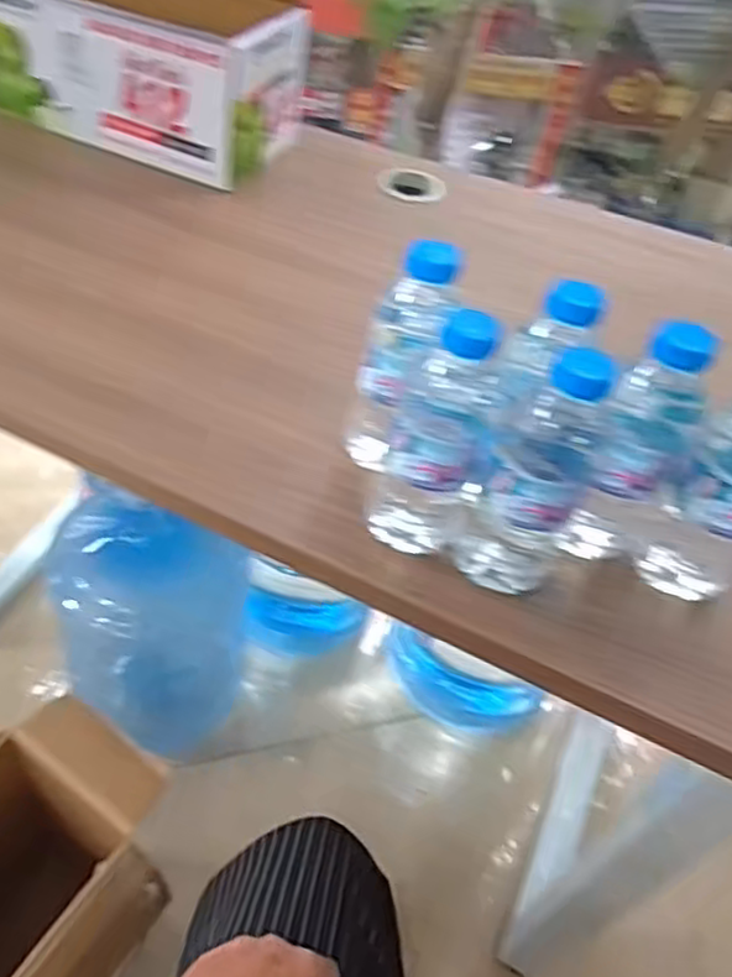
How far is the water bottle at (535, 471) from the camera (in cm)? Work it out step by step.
Endpoints: (588, 347), (490, 591)
Real size ~ 15.7 cm
Apparent size = sqrt((588 - 490)**2 + (591 - 347)**2) = 263 px
Focal length ~ 800 px
Depth = focal length * real size / apparent size = 800 * 15.7 / 263 = 47.8 cm
